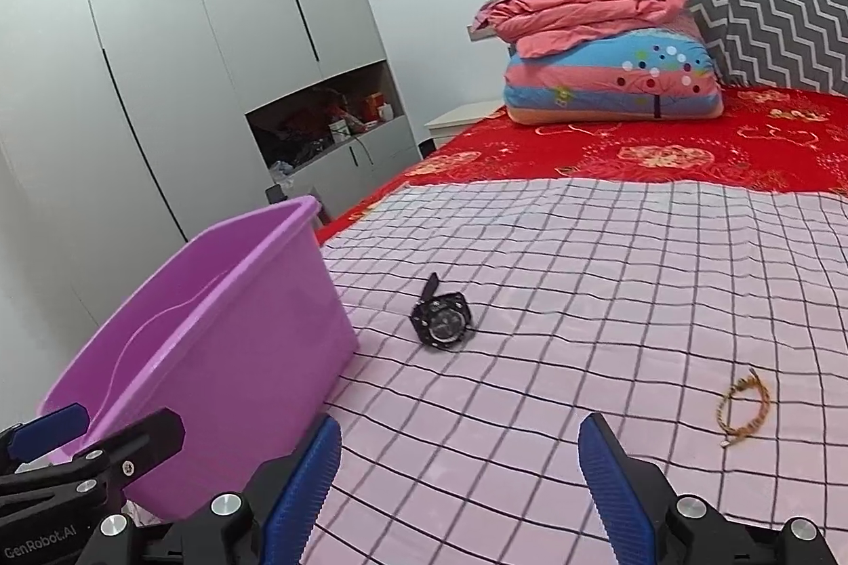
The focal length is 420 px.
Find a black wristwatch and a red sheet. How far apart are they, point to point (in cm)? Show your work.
Black wristwatch: at (440, 319), depth ≈ 44.5 cm
Red sheet: at (775, 139), depth ≈ 73.2 cm
Offset in the image plane ≈ 91.7 cm
Depth offset = 73.2 - 44.5 = 28.7 cm
Straight-line distance = √(offset in the image plane² + depth offset²) = √(91.7² + 28.7²) = 96.1 cm
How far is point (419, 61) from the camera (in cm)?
201.7
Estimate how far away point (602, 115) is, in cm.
100.0
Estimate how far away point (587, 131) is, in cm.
100.7
